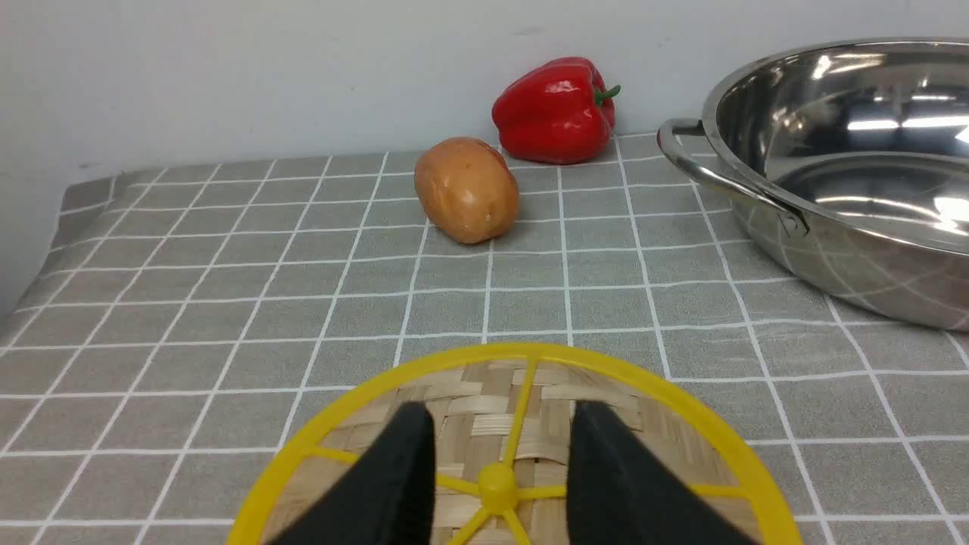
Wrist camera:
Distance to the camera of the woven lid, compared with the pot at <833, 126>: closer.
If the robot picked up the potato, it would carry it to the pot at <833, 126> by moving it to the right in the frame.
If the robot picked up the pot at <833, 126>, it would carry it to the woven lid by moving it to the left in the frame.
